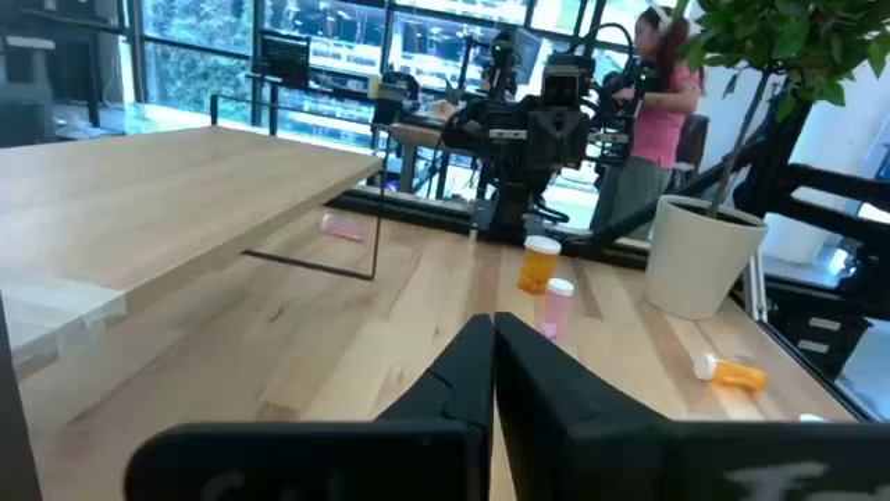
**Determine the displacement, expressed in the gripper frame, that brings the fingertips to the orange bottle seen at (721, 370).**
right 26.5cm, down 21.0cm and forward 29.1cm

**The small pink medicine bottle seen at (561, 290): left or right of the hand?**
right

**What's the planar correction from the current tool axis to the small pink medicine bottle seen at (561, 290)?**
right 10.3cm and down 13.6cm

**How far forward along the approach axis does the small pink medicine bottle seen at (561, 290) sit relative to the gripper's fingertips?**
32.7cm

